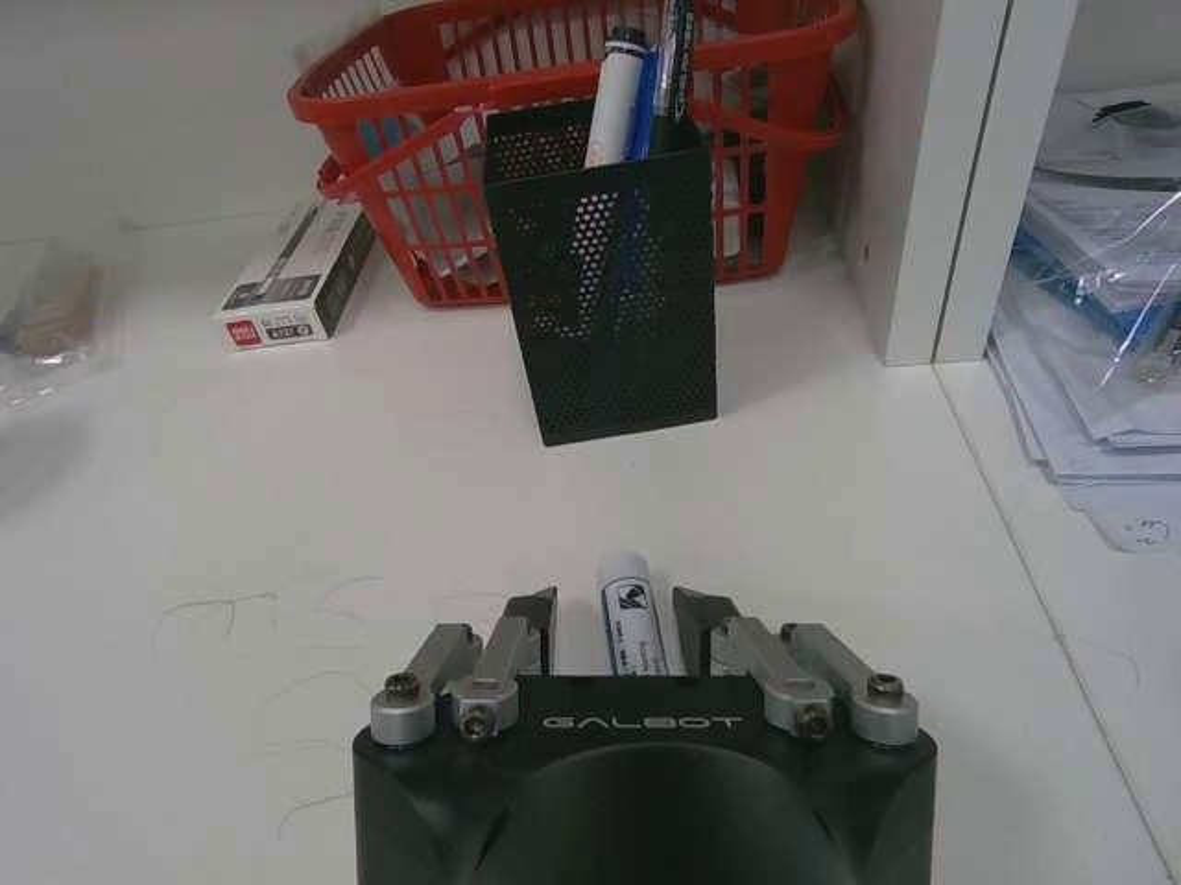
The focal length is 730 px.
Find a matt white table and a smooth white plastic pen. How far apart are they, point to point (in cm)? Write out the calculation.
Matt white table: at (224, 552), depth: about 27.9 cm
Smooth white plastic pen: at (630, 616), depth: about 21.1 cm
Gap across the image: about 15.3 cm
Depth gap = 27.9 - 21.1 = 6.8 cm
Total distance = sqrt(gap across the image^2 + depth gap^2) = sqrt(15.3^2 + 6.8^2) = 16.7 cm
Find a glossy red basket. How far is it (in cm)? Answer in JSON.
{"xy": [462, 128], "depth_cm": 29.7}
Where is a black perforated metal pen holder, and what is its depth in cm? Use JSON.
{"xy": [615, 279], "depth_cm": 24.8}
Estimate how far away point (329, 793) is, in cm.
20.2
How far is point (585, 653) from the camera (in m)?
0.223
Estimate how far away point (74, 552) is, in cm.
29.1
